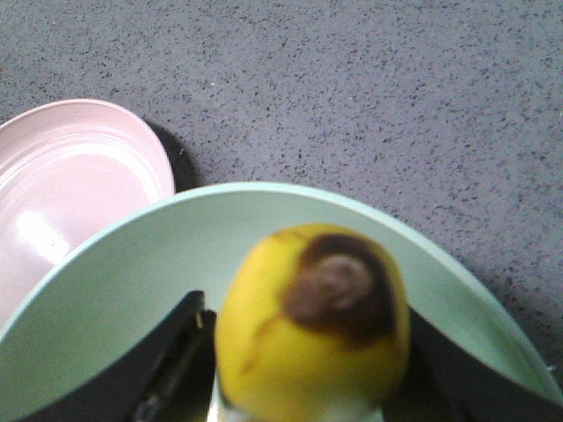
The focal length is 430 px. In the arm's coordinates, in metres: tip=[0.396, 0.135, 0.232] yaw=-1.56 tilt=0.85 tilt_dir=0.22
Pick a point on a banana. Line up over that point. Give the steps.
Banana: at (311, 330)
Going straight down, the gripper lands at: (289, 319)
Offset right in the image ≈ 0.013 m
Offset up in the image ≈ -0.011 m
Image right, in the arm's axes = (cos(yaw), sin(yaw)) = (cos(-1.56), sin(-1.56)) = (0.011, -1.000)
Image up, in the arm's axes = (-sin(yaw), cos(yaw)) = (1.000, 0.011)
Move = offset right · image right + offset up · image up = 0.013 · (0.011, -1.000) + (-0.011) · (1.000, 0.011) = (-0.011, -0.013) m
New position = tip + move = (0.396, 0.135) + (-0.011, -0.013) = (0.385, 0.122) m
Length of the move = √((-0.011)² + (-0.013)²) = 0.017 m
Lined up to begin with (within 0.02 m)? 0.017 < 0.02, so yes
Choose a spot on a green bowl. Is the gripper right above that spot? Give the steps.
Green bowl: at (185, 243)
Going straight down, the gripper lands at: (289, 319)
Offset right in the image ≈ -0.057 m
Offset up in the image ≈ 0.045 m
Image right, in the arm's axes = (cos(yaw), sin(yaw)) = (cos(-1.56), sin(-1.56)) = (0.011, -1.000)
Image up, in the arm's axes = (-sin(yaw), cos(yaw)) = (1.000, 0.011)
Move = offset right · image right + offset up · image up = -0.057 · (0.011, -1.000) + 0.045 · (1.000, 0.011) = (0.044, 0.057) m
New position = tip + move = (0.396, 0.135) + (0.044, 0.057) = (0.440, 0.192) m
Length of the move = √(0.044² + 0.057²) = 0.072 m
Lined up (within 0.02 m)? 0.072 ≥ 0.02, so no
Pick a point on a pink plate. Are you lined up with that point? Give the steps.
Pink plate: at (83, 163)
Going straight down, the gripper lands at: (289, 319)
Offset right in the image ≈ -0.173 m
Offset up in the image ≈ 0.143 m
Image right, in the arm's axes = (cos(yaw), sin(yaw)) = (cos(-1.56), sin(-1.56)) = (0.011, -1.000)
Image up, in the arm's axes = (-sin(yaw), cos(yaw)) = (1.000, 0.011)
Move = offset right · image right + offset up · image up = -0.173 · (0.011, -1.000) + 0.143 · (1.000, 0.011) = (0.141, 0.175) m
New position = tip + move = (0.396, 0.135) + (0.141, 0.175) = (0.537, 0.310) m
Length of the move = √(0.141² + 0.175²) = 0.225 m
Lined up (within 0.02 m)? 0.225 ≥ 0.02, so no
